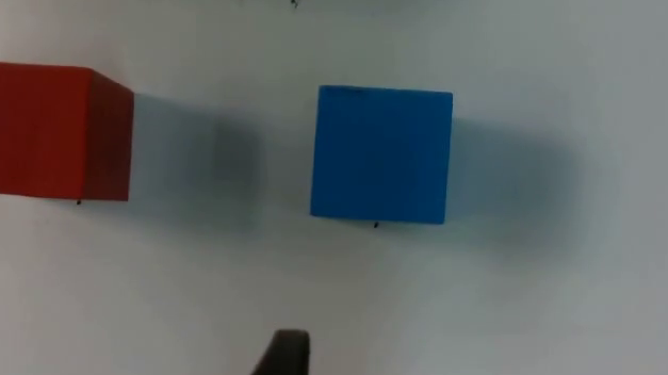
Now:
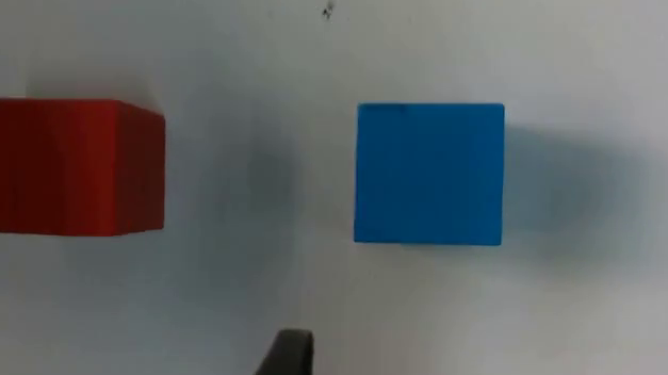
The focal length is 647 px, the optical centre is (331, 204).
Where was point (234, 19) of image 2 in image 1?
[206, 2]
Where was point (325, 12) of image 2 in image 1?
[293, 1]
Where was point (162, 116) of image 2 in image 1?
[130, 90]
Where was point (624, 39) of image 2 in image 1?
[566, 42]
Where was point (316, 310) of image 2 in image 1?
[273, 281]
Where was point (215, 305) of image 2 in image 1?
[176, 273]
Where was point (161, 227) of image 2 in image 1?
[127, 199]
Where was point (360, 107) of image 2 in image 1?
[322, 89]
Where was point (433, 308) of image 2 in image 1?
[381, 282]
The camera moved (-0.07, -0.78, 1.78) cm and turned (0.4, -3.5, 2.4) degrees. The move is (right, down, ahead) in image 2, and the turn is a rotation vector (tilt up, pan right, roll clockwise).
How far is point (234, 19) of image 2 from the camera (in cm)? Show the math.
Match in image 1: (206, 2)
Lens distortion: small
Without the rotation = (206, 2) rotated by (-0.4, 3.5, -2.4) degrees = (239, 13)
Parallax in y = 13 - 19 = -6 px, too small to triangulate
Estimated depth ≈ 27.9 cm
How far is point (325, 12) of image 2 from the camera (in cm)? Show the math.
Match in image 1: (293, 1)
Lens distortion: small
Without the rotation = (293, 1) rotated by (-0.4, 3.5, -2.4) degrees = (324, 7)
Parallax in y = 7 - 12 = -5 px, too small to triangulate
Estimated depth ≈ 27.6 cm
